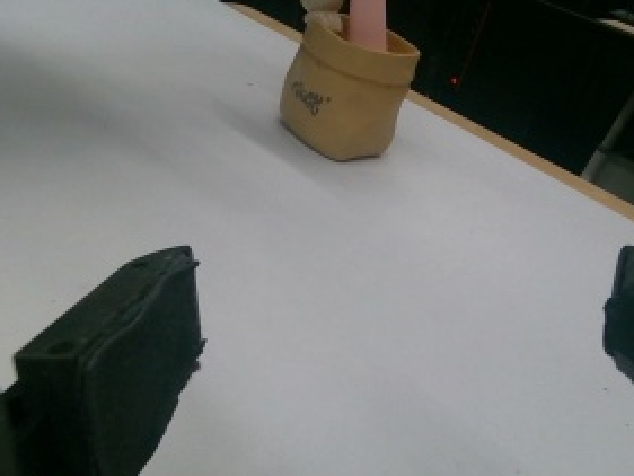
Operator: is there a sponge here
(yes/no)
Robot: No
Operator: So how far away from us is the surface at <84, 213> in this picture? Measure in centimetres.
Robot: Looks like 23.0 cm.
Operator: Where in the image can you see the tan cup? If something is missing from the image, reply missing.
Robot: <348, 91>
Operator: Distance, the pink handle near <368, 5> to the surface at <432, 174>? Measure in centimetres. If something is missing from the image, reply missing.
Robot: Around 12.1 cm, point to point.
